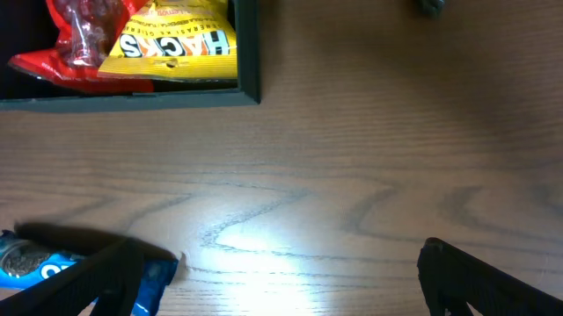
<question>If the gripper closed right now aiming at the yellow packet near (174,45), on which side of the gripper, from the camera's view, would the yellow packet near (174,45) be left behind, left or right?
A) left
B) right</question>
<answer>A</answer>
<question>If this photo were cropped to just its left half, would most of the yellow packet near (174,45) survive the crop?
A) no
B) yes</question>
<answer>B</answer>
